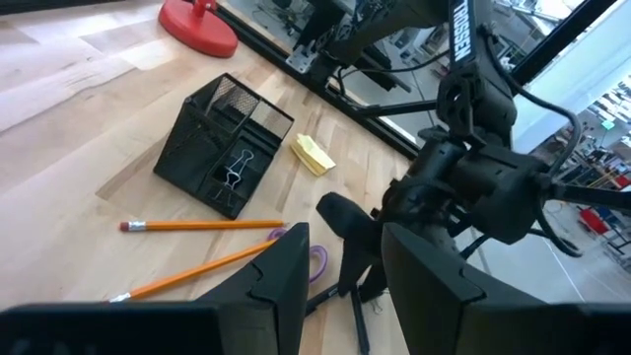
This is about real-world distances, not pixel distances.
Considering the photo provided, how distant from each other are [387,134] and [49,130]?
64.7cm

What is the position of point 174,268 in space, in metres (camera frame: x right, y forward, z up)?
(-0.121, 0.266, -0.074)

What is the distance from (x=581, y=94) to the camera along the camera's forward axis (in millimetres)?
3135

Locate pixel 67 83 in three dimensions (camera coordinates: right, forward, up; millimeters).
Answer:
(-259, 325, 100)

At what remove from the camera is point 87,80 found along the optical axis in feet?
1.12

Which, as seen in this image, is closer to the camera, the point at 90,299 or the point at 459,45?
the point at 90,299

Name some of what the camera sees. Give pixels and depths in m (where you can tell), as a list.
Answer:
- small black wire-mesh desk organizer (226, 146)
- black binder clip (234, 181): 0.358 m

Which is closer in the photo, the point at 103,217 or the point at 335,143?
the point at 103,217

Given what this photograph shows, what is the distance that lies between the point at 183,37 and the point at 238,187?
0.34 metres

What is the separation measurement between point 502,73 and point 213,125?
280 mm

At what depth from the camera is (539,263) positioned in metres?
3.04

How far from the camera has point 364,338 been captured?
317mm

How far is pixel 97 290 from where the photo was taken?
0.23 m

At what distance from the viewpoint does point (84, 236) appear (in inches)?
9.66

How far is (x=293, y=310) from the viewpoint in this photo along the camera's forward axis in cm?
7.4

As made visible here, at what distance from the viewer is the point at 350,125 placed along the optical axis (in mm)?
718

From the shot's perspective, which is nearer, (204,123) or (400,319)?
(400,319)

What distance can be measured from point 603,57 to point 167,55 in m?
3.95
